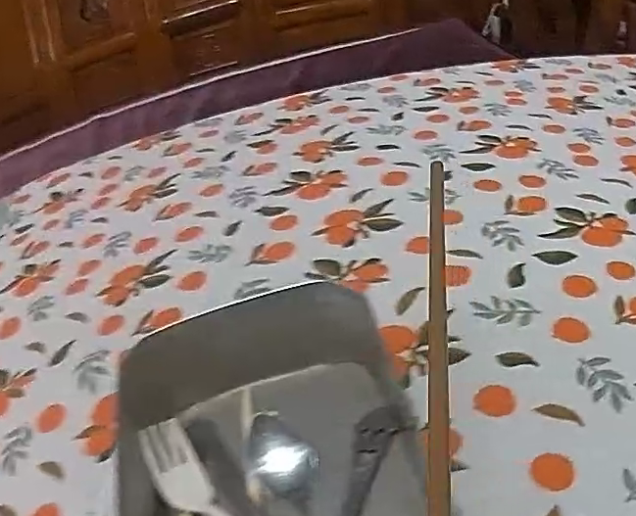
Q: How far away from the viewer does the spot at pixel [142, 236] sit?
A: ~48.6 cm
Q: How far into the scene is the spot at pixel [343, 114], counting from the camera?
A: ~60.9 cm
Q: What's the camera depth reading for the spot at pixel [485, 380]?
A: ~29.0 cm
Q: Find the depth of the spot at pixel [252, 147].
A: ~58.4 cm
